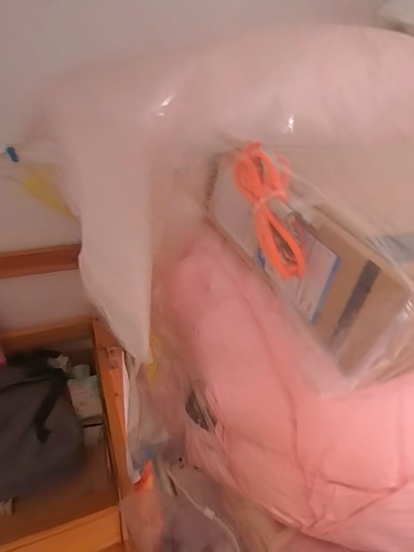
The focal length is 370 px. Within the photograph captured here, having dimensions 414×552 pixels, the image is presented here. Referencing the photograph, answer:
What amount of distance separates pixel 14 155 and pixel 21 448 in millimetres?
584

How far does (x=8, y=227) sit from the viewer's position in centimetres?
82.0

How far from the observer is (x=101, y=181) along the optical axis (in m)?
0.762

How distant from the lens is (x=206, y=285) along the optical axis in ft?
1.303

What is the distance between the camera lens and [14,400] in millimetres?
794

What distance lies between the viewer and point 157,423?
2.153 feet

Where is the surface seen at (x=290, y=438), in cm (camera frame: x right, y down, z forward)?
(7.3, 14.2, 32.0)

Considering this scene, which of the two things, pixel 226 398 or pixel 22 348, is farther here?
pixel 22 348

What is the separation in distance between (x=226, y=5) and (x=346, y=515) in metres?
0.544

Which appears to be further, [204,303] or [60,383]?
[60,383]

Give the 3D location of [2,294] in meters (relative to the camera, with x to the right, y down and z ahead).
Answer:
(-0.480, 0.043, 0.856)

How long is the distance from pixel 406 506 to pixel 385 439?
0.057m

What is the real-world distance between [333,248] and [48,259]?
763 mm

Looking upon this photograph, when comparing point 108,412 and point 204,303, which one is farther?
point 108,412

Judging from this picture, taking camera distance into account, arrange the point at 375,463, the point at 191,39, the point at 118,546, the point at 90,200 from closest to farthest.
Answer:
the point at 375,463, the point at 191,39, the point at 90,200, the point at 118,546

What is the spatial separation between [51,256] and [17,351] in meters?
0.279

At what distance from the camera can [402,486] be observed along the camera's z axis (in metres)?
0.293

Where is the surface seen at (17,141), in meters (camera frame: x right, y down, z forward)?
(-0.355, -0.253, 0.686)

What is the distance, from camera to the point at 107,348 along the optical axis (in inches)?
38.08

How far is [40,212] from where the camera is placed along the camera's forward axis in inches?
31.96

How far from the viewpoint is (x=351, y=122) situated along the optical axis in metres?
0.518

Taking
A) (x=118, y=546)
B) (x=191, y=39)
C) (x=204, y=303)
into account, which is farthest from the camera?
(x=118, y=546)

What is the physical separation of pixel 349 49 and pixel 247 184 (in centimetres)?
36.1
